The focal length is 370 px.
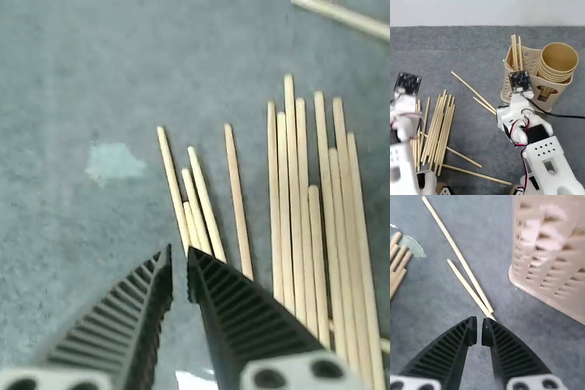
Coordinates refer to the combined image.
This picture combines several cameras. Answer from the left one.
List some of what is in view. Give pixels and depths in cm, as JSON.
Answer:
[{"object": "short chopsticks", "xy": [196, 204], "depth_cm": 23.9}]

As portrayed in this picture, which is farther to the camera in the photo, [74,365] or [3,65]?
[3,65]

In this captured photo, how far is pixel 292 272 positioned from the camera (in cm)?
20.8

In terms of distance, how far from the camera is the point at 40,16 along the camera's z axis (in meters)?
0.318

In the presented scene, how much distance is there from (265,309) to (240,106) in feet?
0.580

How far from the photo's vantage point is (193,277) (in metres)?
0.119

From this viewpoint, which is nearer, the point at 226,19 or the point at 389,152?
the point at 389,152

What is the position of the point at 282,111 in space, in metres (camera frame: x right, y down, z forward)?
(0.057, -0.054, 0.239)

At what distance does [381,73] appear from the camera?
227mm

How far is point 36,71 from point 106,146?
9.9 cm

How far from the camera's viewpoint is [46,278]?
0.852 feet

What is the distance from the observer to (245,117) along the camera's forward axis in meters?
0.245

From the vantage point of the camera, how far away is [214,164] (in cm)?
24.3

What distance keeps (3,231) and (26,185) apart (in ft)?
0.123

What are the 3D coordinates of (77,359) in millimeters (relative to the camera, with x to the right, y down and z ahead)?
(-25, 36, 80)

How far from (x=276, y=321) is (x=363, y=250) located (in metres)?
0.133

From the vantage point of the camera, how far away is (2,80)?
0.313m
